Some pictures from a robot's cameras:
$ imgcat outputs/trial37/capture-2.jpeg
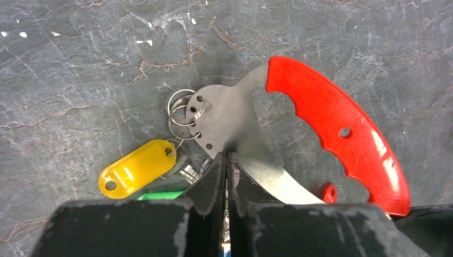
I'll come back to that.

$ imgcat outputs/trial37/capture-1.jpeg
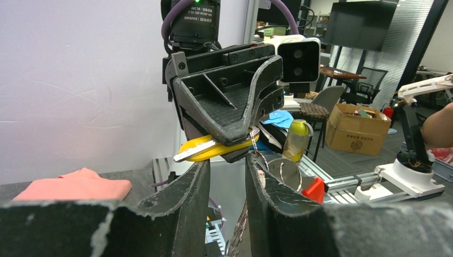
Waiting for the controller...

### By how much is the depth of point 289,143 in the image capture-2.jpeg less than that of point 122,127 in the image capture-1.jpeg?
0.525 m

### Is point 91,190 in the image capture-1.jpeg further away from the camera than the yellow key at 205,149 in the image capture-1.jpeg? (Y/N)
Y

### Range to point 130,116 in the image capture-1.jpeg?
0.708 m

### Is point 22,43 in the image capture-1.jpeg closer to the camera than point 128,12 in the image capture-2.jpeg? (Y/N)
N

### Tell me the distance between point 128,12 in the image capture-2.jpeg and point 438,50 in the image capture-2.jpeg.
0.318 m

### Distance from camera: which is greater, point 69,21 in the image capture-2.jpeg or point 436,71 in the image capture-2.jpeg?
Point 436,71 in the image capture-2.jpeg

